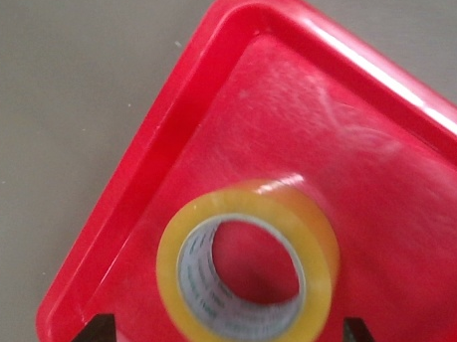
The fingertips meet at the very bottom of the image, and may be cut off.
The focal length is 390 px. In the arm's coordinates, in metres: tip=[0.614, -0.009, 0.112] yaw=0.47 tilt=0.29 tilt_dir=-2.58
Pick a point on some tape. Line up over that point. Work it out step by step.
Tape: pixel (248, 286)
Where the gripper would land: (287, 247)
Gap right in the picture ≈ -0.029 m
Gap up in the picture ≈ -0.033 m
Picture right, in the arm's axes = (cos(yaw), sin(yaw)) = (cos(0.47), sin(0.47)) = (0.892, 0.453)
Picture up, in the arm's axes = (-sin(yaw), cos(yaw)) = (-0.453, 0.892)
Move = gap right * picture right + gap up * picture up = -0.029 * (0.892, 0.453) + (-0.033) * (-0.453, 0.892) = (-0.011, -0.043) m
Target = tip + move = (0.614, -0.009) + (-0.011, -0.043) = (0.603, -0.052) m
Length of the move = sqrt((-0.011)^2 + (-0.043)^2) = 0.044 m
Lined up to begin with (within 0.02 m)? 0.044 >= 0.02, so no
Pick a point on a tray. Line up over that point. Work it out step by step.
Tray: pixel (416, 203)
Where the gripper would land: (287, 247)
Gap right in the picture ≈ 0.084 m
Gap up in the picture ≈ 0.035 m
Picture right, in the arm's axes = (cos(yaw), sin(yaw)) = (cos(0.47), sin(0.47)) = (0.892, 0.453)
Picture up, in the arm's axes = (-sin(yaw), cos(yaw)) = (-0.453, 0.892)
Move = gap right * picture right + gap up * picture up = 0.084 * (0.892, 0.453) + 0.035 * (-0.453, 0.892) = (0.059, 0.069) m
Target = tip + move = (0.614, -0.009) + (0.059, 0.069) = (0.673, 0.060) m
Length of the move = sqrt(0.059^2 + 0.069^2) = 0.091 m
Lined up to begin with (within 0.02 m)? 0.091 >= 0.02, so no
